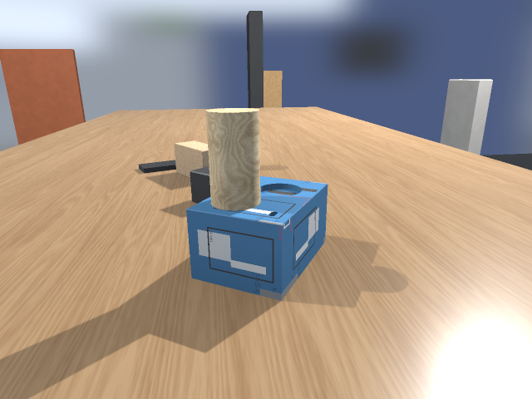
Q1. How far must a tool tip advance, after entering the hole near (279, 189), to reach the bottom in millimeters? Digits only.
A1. 5

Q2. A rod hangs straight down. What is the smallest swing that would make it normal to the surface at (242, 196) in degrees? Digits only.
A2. 90

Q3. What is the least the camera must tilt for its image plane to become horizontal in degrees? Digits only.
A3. 72

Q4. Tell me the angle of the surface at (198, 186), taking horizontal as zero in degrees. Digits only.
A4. 90

